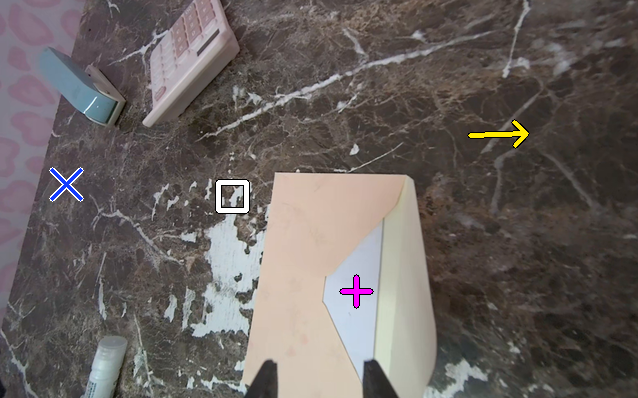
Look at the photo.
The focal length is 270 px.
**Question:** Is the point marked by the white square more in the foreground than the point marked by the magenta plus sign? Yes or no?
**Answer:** No

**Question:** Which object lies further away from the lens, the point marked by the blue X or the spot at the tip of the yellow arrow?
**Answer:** The point marked by the blue X

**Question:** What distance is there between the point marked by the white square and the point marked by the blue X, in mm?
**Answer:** 362 mm

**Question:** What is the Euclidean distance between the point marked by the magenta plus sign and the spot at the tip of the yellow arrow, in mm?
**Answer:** 137 mm

